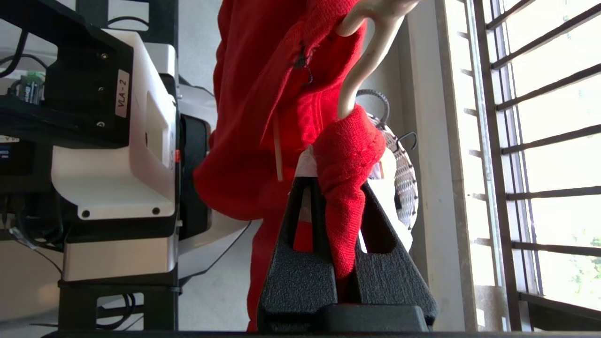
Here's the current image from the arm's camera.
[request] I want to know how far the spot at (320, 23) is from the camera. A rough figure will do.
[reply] 11 centimeters.
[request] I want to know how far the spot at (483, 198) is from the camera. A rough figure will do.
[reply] 80 centimeters.
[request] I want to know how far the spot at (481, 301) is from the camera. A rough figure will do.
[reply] 74 centimeters.
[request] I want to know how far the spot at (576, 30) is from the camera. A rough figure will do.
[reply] 67 centimeters.
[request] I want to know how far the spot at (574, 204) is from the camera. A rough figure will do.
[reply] 67 centimeters.
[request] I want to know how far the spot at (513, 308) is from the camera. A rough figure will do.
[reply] 73 centimeters.
